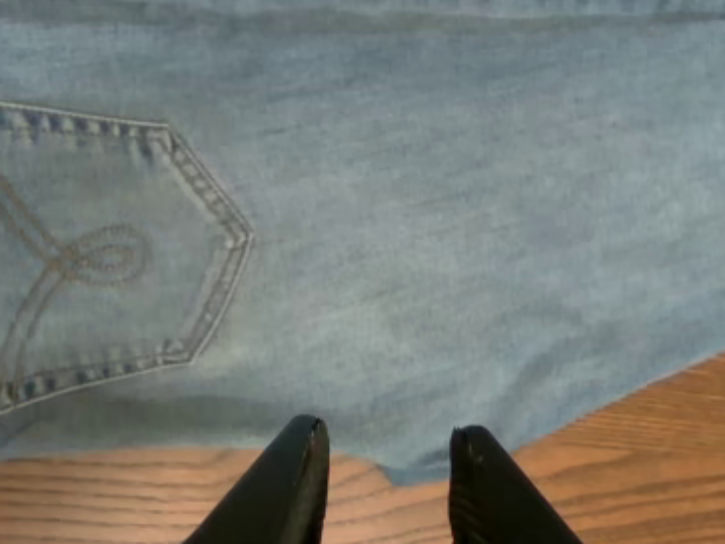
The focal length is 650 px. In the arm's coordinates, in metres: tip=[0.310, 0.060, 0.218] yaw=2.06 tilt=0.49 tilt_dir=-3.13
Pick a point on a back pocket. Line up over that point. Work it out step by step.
Back pocket: at (52, 231)
Spot straight below the gripper: (279, 275)
Offset right in the picture ≈ -0.101 m
Offset up in the picture ≈ 0.022 m
Picture right, in the arm's axes = (cos(yaw), sin(yaw)) = (cos(2.06), sin(2.06)) = (-0.470, 0.883)
Picture up, in the arm's axes = (-sin(yaw), cos(yaw)) = (-0.883, -0.470)
Move = offset right · picture right + offset up · picture up = -0.101 · (-0.470, 0.883) + 0.022 · (-0.883, -0.470) = (0.028, -0.100) m
Target = tip + move = (0.310, 0.060) + (0.028, -0.100) = (0.338, -0.040) m
Distance to move = √(0.028² + (-0.100)²) = 0.104 m
Lined up before moving (within 0.02 m)? 0.104 ≥ 0.02, so no
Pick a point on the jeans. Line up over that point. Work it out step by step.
Jeans: at (198, 189)
Spot straight below the gripper: (279, 275)
Offset right in the picture ≈ -0.038 m
Offset up in the picture ≈ 0.042 m
Picture right, in the arm's axes = (cos(yaw), sin(yaw)) = (cos(2.06), sin(2.06)) = (-0.470, 0.883)
Picture up, in the arm's axes = (-sin(yaw), cos(yaw)) = (-0.883, -0.470)
Move = offset right · picture right + offset up · picture up = -0.038 · (-0.470, 0.883) + 0.042 · (-0.883, -0.470) = (-0.019, -0.053) m
Target = tip + move = (0.310, 0.060) + (-0.019, -0.053) = (0.291, 0.007) m
Distance to move = √((-0.019)² + (-0.053)²) = 0.056 m
Lined up before moving (within 0.02 m)? 0.056 ≥ 0.02, so no
